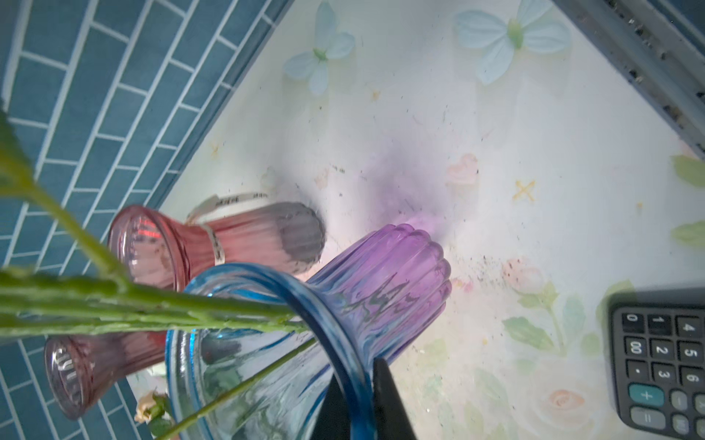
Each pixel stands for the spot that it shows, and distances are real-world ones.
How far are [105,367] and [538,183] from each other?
1.787 ft

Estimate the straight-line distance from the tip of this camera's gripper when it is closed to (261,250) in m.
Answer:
0.20

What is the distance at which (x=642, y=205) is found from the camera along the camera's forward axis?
9.48 inches

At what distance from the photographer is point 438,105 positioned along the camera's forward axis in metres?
0.30

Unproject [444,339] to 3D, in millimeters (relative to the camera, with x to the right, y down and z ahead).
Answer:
(113, 135, 327)

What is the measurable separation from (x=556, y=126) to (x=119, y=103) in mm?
571

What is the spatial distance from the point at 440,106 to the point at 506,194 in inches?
4.92

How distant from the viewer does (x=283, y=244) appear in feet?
0.96

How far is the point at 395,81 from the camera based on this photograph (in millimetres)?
319

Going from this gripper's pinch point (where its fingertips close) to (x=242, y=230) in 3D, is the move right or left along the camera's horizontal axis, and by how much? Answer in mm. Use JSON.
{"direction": "left", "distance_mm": 117}

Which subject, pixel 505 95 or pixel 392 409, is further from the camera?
pixel 505 95

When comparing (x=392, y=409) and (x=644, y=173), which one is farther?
(x=644, y=173)

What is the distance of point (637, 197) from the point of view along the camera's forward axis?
0.792ft

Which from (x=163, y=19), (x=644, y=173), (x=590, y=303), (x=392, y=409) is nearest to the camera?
(x=392, y=409)

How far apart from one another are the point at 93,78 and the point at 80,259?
453mm

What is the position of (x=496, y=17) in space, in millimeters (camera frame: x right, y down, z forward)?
(152, -219, 271)

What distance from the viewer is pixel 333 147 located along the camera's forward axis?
0.36 metres

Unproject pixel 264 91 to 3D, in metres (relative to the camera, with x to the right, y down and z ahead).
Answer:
(-0.152, -0.211, 0.403)

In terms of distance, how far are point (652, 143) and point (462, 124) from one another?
0.559ft

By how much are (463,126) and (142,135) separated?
508 millimetres

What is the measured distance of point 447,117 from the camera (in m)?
0.30

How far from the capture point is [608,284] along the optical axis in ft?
0.84

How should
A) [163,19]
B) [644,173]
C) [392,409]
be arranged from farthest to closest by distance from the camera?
[163,19]
[644,173]
[392,409]

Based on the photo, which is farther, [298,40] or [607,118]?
[298,40]

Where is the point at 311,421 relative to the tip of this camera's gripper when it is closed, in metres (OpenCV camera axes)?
(-0.023, 0.041, 0.032)

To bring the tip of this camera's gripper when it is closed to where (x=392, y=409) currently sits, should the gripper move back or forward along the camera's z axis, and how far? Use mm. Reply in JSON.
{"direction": "back", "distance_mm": 27}

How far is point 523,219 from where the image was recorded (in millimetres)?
280
